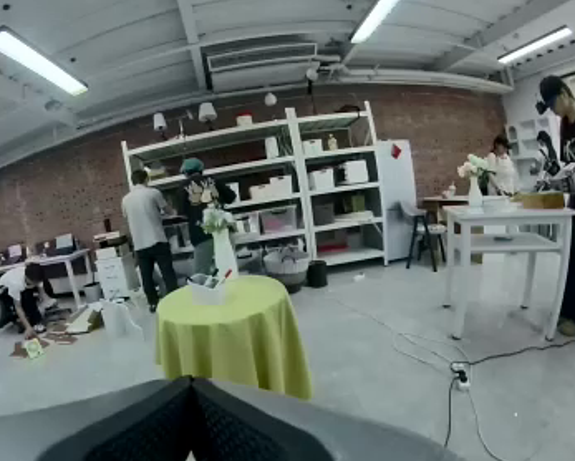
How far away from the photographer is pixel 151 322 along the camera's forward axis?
1.968 metres

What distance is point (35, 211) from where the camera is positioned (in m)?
2.537

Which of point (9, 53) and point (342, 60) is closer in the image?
point (9, 53)

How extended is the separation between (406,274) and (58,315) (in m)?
4.030

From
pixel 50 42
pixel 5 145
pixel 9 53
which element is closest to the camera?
pixel 9 53

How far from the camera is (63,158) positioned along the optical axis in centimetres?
262.4

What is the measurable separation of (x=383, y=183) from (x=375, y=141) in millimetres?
478

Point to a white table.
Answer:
(512, 239)

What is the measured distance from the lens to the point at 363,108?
356.9cm

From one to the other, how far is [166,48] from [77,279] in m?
3.277

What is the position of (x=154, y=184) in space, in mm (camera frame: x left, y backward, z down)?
(1400, -2464, -535)

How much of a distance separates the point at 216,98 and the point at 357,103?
6.324 feet

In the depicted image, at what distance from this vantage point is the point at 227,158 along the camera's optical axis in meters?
3.150

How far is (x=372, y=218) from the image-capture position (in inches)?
121.23

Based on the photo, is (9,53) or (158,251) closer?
(9,53)

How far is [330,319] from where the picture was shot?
200.4 centimetres

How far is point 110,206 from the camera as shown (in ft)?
9.367

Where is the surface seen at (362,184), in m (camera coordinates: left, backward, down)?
(-0.854, -3.004, -0.514)

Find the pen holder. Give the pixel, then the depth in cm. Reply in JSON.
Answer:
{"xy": [204, 284], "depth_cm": 86.4}
